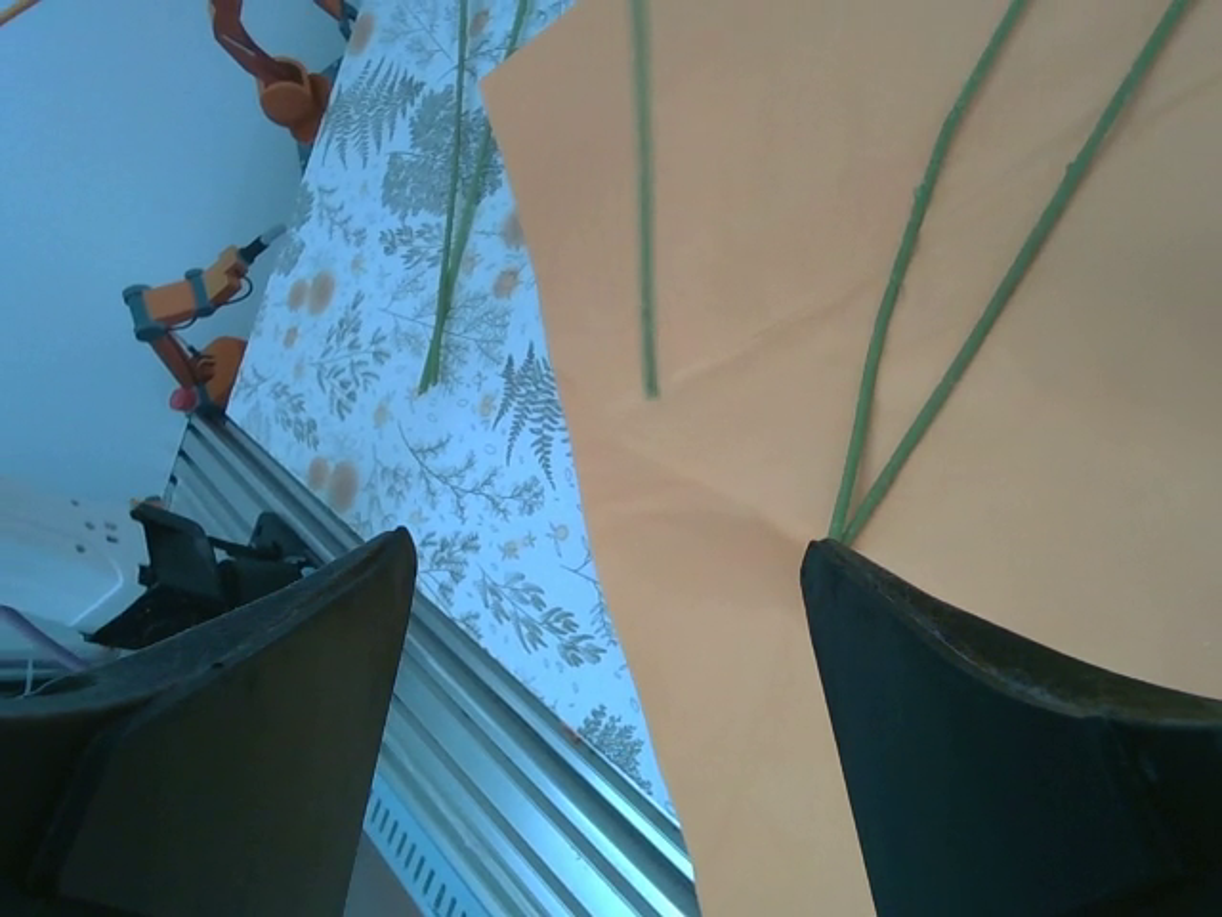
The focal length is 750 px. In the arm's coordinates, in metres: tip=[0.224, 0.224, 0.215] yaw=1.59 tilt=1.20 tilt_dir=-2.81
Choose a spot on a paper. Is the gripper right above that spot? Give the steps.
Paper: at (1072, 457)
Spot straight below the gripper: (924, 591)
Gap right in the picture ≈ 0.058 m
Gap up in the picture ≈ 0.047 m
Picture right, in the arm's axes = (cos(yaw), sin(yaw)) = (cos(1.59), sin(1.59)) = (-0.019, 1.000)
Picture up, in the arm's axes = (-sin(yaw), cos(yaw)) = (-1.000, -0.019)
Move = gap right · picture right + gap up · picture up = 0.058 · (-0.019, 1.000) + 0.047 · (-1.000, -0.019) = (-0.048, 0.057) m
Target = tip + move = (0.224, 0.224) + (-0.048, 0.057) = (0.176, 0.281) m
Distance to move = √((-0.048)² + 0.057²) = 0.075 m
Lined up (within 0.02 m)? 0.075 ≥ 0.02, so no
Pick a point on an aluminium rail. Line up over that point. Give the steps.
Aluminium rail: at (499, 816)
Spot straight below the gripper: (924, 591)
Gap right in the picture ≈ -0.246 m
Gap up in the picture ≈ -0.121 m
Picture right, in the arm's axes = (cos(yaw), sin(yaw)) = (cos(1.59), sin(1.59)) = (-0.019, 1.000)
Picture up, in the arm's axes = (-sin(yaw), cos(yaw)) = (-1.000, -0.019)
Move = gap right · picture right + gap up · picture up = -0.246 · (-0.019, 1.000) + (-0.121) · (-1.000, -0.019) = (0.126, -0.244) m
Target = tip + move = (0.224, 0.224) + (0.126, -0.244) = (0.350, -0.020) m
Distance to move = √(0.126² + (-0.244)²) = 0.275 m
Lined up already (within 0.02 m)? 0.275 ≥ 0.02, so no
